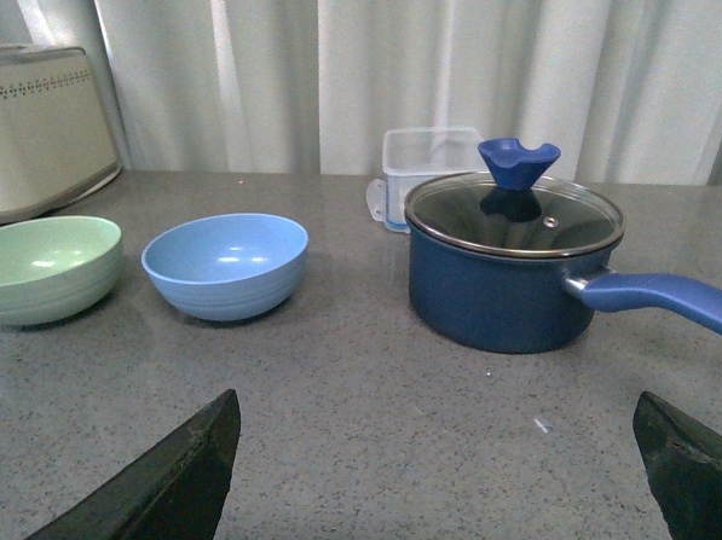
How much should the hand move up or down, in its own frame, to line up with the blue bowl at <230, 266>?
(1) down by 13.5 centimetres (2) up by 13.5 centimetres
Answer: (1) down by 13.5 centimetres
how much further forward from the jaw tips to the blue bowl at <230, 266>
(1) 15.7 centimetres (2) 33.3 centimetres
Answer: (2) 33.3 centimetres
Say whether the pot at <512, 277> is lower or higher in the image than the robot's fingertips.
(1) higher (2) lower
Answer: (1) higher
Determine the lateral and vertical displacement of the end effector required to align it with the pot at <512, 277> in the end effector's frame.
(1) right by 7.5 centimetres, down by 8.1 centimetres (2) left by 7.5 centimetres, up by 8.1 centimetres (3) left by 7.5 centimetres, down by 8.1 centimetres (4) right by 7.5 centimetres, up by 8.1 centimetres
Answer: (1) right by 7.5 centimetres, down by 8.1 centimetres
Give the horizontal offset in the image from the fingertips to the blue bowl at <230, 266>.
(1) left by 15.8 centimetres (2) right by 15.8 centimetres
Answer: (1) left by 15.8 centimetres
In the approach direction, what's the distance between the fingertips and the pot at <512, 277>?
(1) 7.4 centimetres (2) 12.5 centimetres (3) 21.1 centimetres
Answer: (3) 21.1 centimetres
